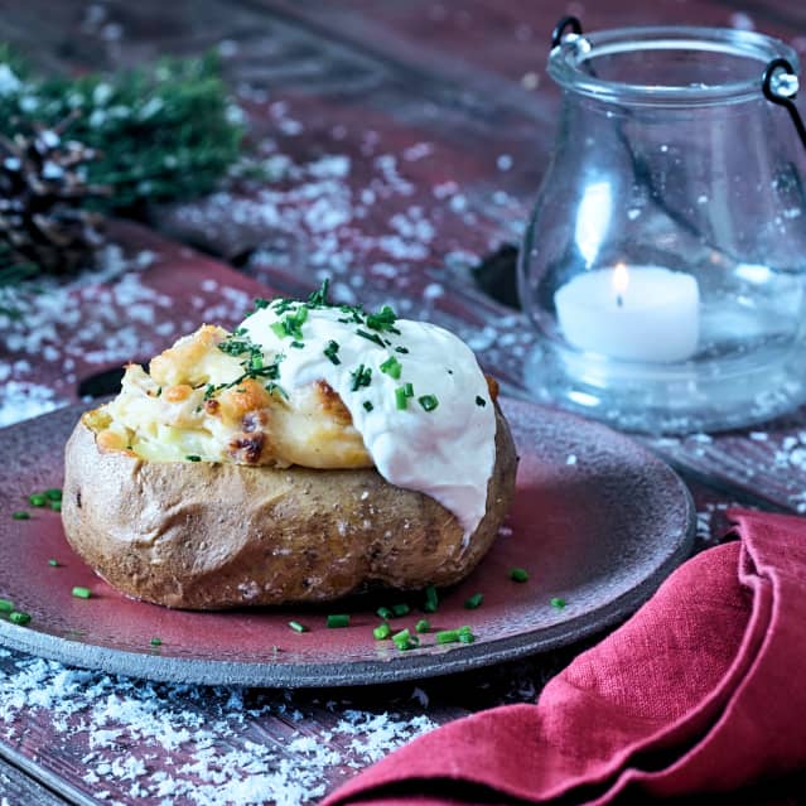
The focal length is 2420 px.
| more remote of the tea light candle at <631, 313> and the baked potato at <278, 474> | The tea light candle. |
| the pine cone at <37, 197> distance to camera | 33 inches. |
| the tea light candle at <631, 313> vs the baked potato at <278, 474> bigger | The baked potato. |
